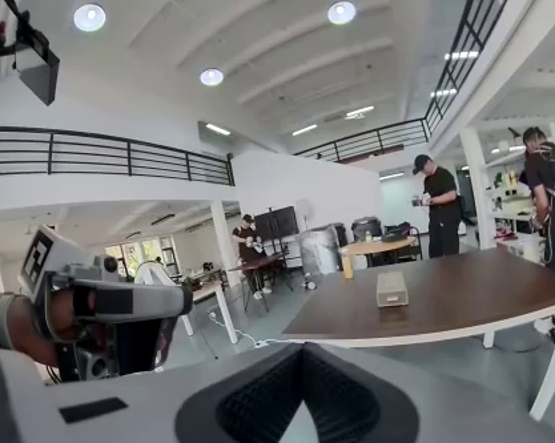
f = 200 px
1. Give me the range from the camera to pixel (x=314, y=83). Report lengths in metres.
6.09
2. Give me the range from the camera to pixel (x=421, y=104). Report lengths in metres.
6.37
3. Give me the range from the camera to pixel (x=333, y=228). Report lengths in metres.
3.37
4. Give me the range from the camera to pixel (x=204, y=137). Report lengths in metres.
6.96
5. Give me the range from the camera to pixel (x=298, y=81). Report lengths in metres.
6.03
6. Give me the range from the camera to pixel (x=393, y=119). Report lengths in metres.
7.75
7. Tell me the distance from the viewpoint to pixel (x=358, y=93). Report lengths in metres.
6.54
